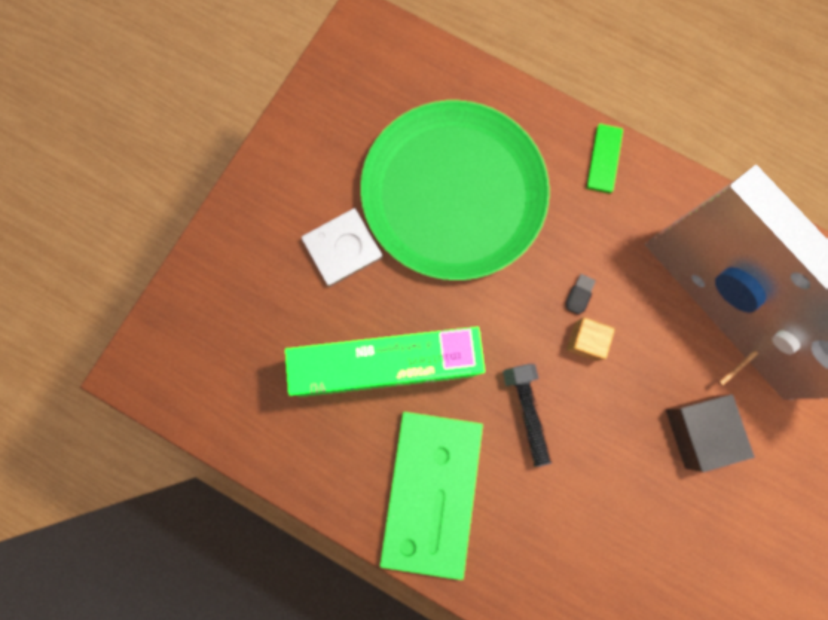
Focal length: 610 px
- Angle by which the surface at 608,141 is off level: 0 degrees
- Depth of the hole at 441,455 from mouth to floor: 0.8cm
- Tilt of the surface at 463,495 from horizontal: 0 degrees
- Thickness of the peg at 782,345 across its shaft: 2.2cm
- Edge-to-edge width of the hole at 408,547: 1.7cm
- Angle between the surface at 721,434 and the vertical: 90 degrees
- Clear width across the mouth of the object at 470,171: 20.2cm
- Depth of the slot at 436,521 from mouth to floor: 0.5cm
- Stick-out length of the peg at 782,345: 0.8cm
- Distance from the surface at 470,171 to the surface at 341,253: 17.3cm
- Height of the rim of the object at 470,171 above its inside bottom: 2.0cm
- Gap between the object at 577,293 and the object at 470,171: 6.5cm
